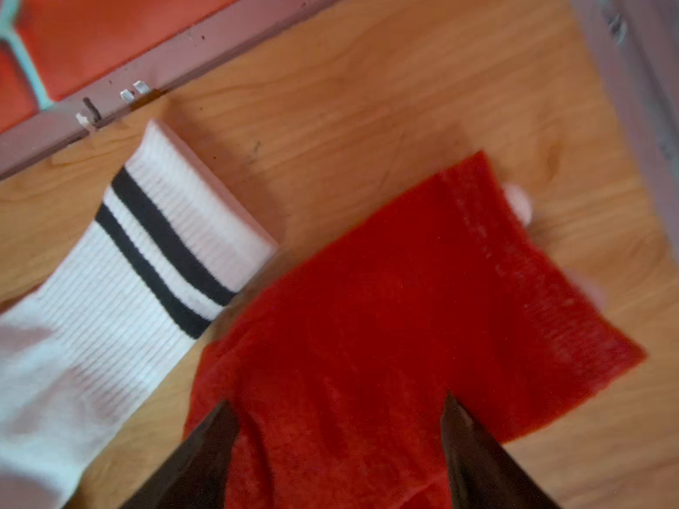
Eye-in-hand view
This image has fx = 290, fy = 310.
how far the sock at x=53, y=373 from gripper fingers
Answer in cm.
=> Distance from the fingertips to the sock at x=53, y=373: 13.0 centimeters.
